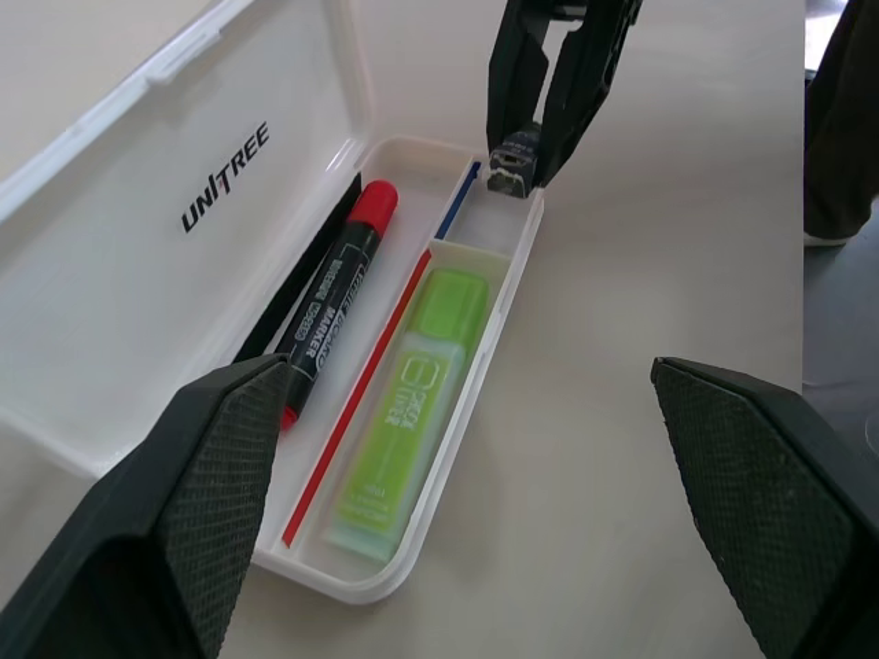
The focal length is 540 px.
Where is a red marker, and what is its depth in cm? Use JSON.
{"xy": [319, 319], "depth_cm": 22.0}
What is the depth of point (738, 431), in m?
0.076
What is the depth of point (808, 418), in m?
0.070
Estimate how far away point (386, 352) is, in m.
0.229
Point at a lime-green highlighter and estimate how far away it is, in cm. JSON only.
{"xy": [386, 474], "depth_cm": 19.3}
